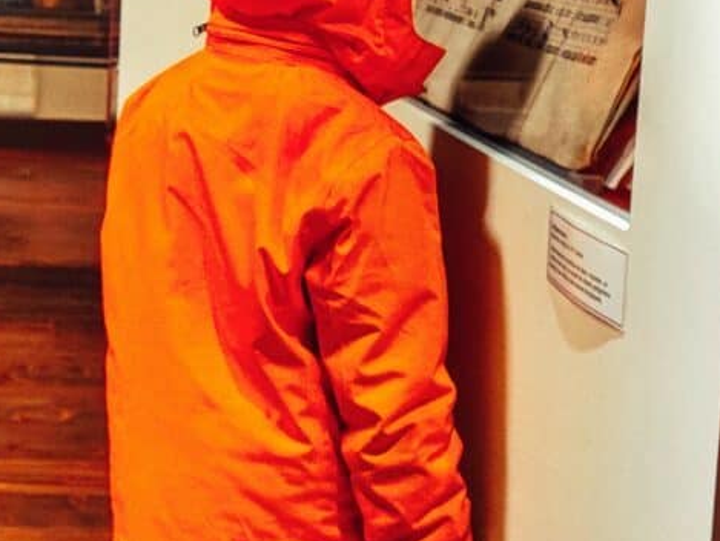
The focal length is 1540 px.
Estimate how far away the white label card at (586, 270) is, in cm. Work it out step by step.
Edge pixels: (552, 209), (620, 331)
Actual size ≈ 13.2 cm
Size in pixels = sqrt((620 - 552)^2 + (331 - 209)^2) = 140 px
Depth = focal length * actual size / size in pixels = 1540 * 13.2 / 140 = 145.2 cm
